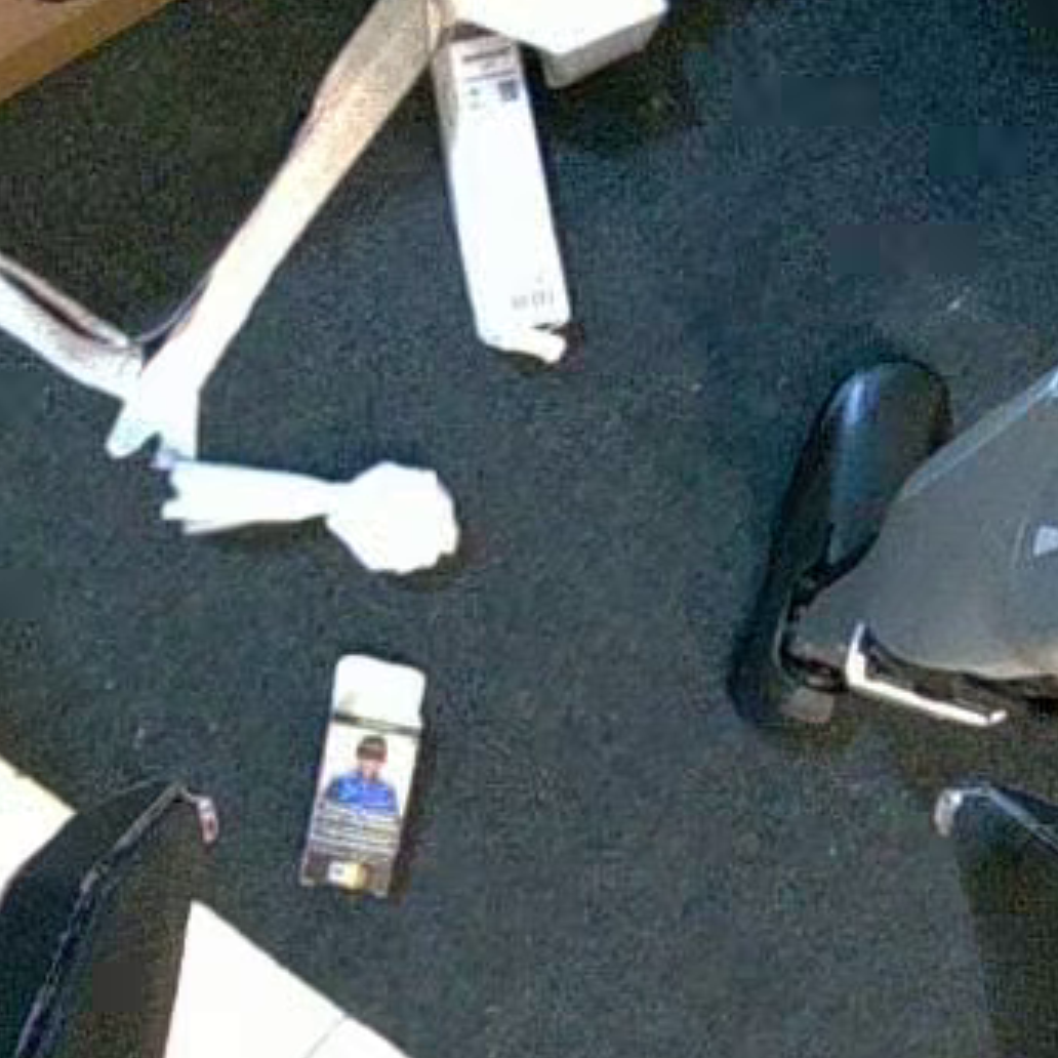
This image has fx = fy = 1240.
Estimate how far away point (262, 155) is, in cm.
58.0
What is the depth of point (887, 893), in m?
0.67
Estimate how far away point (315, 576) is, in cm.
63.0
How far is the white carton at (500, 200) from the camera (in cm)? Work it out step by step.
Physical size ≈ 4.7 cm
Edges: (449, 210), (549, 191)
Apparent size = √((549 − 449)² + (210 − 191)²) = 102 px
Depth = focal length × physical size / apparent size = 1240 × 4.7 / 102 = 57.1 cm
